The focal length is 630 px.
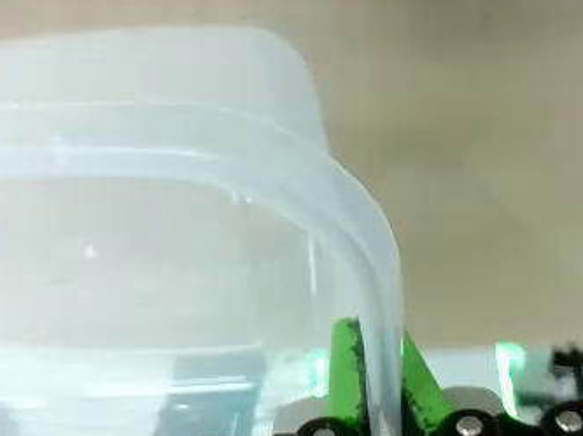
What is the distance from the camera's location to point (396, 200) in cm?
26.2

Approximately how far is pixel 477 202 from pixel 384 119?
0.06m

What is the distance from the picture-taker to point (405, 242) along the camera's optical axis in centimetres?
27.5

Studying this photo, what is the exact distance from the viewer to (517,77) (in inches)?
8.76

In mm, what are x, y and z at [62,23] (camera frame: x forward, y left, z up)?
(228, 89, 74)

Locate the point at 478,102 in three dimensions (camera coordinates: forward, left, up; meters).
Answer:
(0.231, -0.070, 0.044)

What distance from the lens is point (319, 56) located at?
0.23 metres

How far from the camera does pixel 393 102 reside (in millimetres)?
235

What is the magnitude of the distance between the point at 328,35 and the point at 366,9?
0.056 feet

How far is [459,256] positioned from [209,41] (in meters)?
0.14

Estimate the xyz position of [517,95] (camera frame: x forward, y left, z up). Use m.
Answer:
(0.227, -0.084, 0.047)

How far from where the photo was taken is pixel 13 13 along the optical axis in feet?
0.74

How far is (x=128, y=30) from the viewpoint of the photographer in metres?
0.23

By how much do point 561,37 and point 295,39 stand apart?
0.10m

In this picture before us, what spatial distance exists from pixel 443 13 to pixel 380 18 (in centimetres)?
2.2

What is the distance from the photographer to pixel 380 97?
23.4cm

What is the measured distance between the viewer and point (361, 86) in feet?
0.76

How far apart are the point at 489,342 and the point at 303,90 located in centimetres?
16.4
